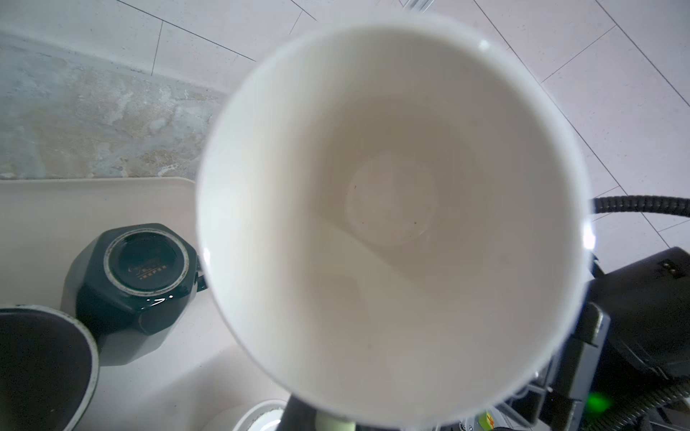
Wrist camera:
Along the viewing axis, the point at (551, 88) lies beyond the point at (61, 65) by 18 cm.
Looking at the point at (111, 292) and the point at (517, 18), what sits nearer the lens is the point at (111, 292).
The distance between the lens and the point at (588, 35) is 44 cm.
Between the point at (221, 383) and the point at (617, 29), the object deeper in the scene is the point at (617, 29).
